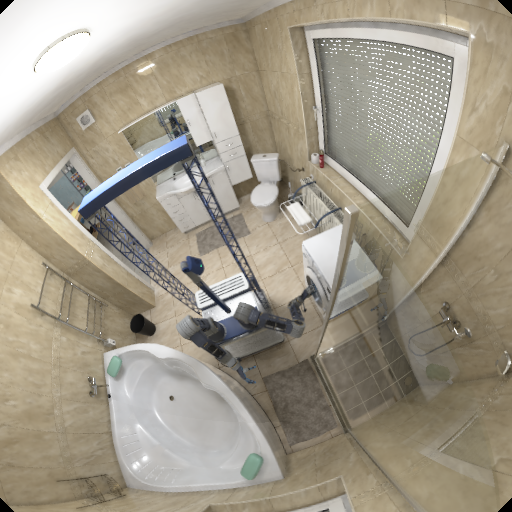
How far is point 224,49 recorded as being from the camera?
162.4 cm

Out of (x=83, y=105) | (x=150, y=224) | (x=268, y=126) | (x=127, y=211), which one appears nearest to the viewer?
(x=83, y=105)

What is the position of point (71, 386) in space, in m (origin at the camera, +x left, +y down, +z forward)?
(1.630, 1.153, 1.105)

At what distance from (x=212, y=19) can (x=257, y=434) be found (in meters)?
3.56

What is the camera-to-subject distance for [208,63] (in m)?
1.72

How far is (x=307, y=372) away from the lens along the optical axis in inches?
72.38

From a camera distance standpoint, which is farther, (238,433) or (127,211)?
(127,211)

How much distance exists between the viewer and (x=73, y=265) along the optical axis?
1.62 metres

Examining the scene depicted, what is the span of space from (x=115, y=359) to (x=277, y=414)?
5.579ft

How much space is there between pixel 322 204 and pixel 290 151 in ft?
3.43

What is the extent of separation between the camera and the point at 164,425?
1.59m

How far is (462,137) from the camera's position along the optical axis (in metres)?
0.48

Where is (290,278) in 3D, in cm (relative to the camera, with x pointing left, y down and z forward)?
(-40.6, 26.5, 246.5)

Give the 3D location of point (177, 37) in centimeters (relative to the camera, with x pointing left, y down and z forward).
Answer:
(86.1, -239.7, 131.4)

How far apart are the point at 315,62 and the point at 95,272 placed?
9.606ft

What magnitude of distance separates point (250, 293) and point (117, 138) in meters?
2.50

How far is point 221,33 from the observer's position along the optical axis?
4.730 ft

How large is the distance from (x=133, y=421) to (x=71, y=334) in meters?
1.06

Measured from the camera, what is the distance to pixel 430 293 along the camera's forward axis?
1.10 m

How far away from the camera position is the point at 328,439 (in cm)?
139.9

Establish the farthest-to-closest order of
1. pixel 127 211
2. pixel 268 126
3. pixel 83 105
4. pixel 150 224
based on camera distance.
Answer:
pixel 150 224 → pixel 127 211 → pixel 268 126 → pixel 83 105

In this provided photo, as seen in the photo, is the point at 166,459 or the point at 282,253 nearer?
the point at 166,459
